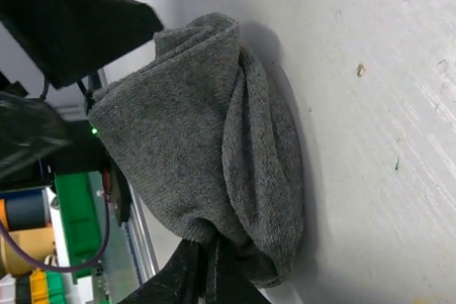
The distance between the camera and the grey sock comes out to 12.7 cm.
For the grey sock, the width is 5.6 cm.
